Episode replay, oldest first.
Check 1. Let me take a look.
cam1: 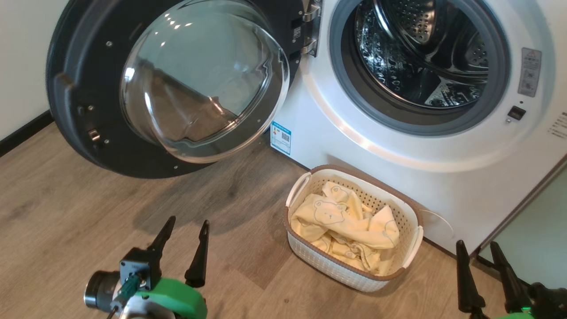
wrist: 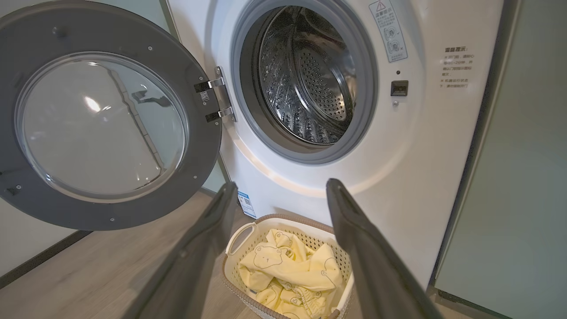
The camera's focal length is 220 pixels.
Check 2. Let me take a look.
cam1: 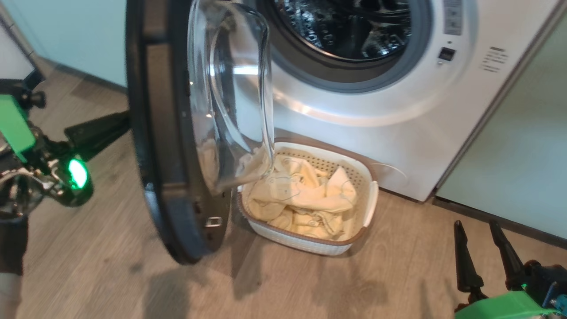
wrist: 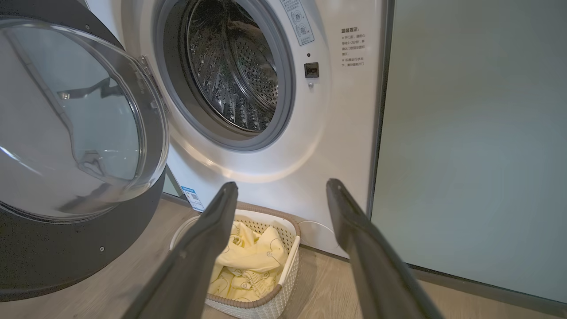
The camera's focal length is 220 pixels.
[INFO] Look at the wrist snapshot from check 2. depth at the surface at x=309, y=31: 0.316 metres
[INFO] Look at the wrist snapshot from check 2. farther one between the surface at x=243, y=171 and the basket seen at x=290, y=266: the surface at x=243, y=171
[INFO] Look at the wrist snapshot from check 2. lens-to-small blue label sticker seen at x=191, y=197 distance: 0.785 metres
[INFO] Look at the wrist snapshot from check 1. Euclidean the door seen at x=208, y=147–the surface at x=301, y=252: 0.377 metres
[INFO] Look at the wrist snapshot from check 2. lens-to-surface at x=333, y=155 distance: 0.400 metres
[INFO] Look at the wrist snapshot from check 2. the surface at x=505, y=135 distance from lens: 0.262 metres
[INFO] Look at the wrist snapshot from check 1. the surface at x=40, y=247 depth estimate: 0.923 metres
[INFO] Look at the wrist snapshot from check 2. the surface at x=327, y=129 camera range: 0.375 metres
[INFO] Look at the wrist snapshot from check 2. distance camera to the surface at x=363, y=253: 0.072 metres
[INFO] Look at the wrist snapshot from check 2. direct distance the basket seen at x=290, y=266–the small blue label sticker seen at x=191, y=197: 0.487 metres
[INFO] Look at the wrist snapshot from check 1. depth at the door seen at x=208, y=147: 0.582 metres
